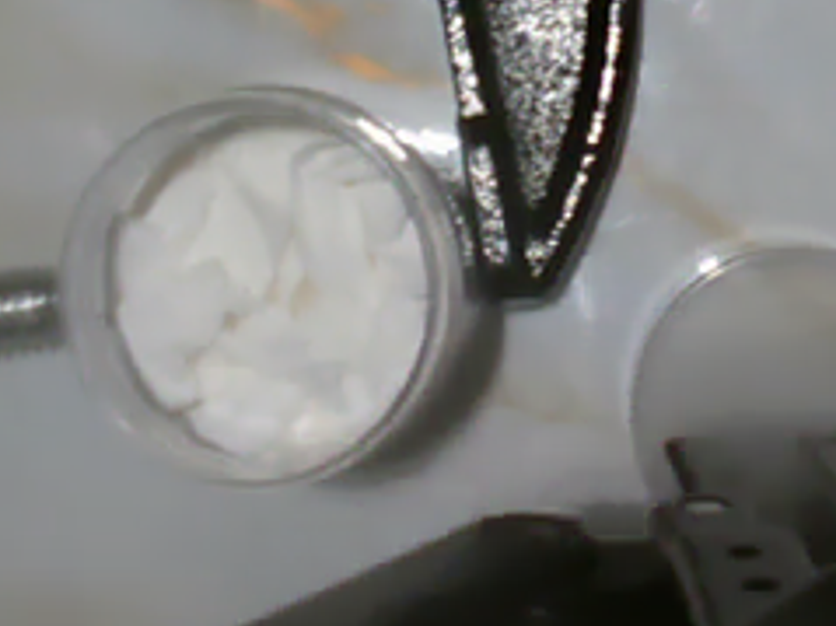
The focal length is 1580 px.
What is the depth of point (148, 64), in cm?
33.0
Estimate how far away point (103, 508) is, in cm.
32.6
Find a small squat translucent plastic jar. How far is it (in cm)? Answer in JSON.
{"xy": [190, 131], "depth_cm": 27.1}
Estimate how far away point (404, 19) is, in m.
0.327
